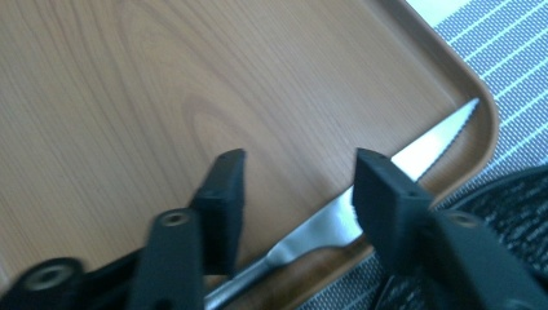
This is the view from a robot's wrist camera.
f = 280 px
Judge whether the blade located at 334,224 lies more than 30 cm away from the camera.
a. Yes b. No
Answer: b. No
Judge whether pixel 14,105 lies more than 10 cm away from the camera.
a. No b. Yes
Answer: b. Yes
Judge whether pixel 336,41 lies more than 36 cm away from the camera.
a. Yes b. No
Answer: b. No
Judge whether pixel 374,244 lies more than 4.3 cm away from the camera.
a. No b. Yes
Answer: b. Yes
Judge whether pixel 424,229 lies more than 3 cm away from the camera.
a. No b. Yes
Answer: b. Yes
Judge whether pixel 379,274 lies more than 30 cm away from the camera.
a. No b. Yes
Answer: a. No
